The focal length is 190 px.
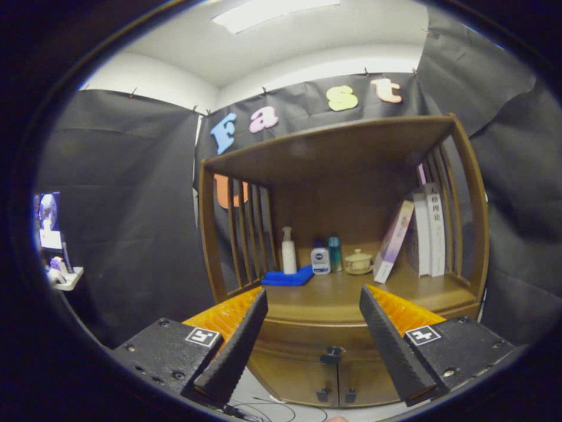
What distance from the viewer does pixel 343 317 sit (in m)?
0.28

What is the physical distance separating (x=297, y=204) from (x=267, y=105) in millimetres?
1048

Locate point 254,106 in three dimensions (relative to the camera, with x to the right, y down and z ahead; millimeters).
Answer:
(-258, -952, 1284)

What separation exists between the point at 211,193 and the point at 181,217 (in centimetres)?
91.0

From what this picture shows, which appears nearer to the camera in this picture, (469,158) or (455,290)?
(469,158)

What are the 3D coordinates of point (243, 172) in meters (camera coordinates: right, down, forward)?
(-0.108, -0.124, 0.516)

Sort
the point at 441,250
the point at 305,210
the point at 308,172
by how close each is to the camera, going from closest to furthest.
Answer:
the point at 441,250 → the point at 308,172 → the point at 305,210

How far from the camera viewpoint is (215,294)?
366 mm

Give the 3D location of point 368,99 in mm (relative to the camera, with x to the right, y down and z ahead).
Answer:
(502, -816, 884)

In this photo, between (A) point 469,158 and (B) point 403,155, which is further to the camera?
(B) point 403,155

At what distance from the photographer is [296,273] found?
0.58 metres

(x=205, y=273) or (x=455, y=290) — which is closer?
(x=455, y=290)

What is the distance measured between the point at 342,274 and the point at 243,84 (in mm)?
2469

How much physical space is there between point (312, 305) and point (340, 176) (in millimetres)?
482

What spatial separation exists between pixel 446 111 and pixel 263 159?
42.17 inches

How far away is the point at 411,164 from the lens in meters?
0.48

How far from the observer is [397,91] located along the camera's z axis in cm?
78.8

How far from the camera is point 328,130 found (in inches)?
12.09

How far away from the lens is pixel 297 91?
113.2 centimetres

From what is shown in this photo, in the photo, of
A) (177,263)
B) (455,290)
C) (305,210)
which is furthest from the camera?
(177,263)

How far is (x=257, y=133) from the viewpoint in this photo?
1204 mm

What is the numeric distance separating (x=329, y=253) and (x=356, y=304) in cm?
28.6

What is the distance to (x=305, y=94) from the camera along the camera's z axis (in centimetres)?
109.4
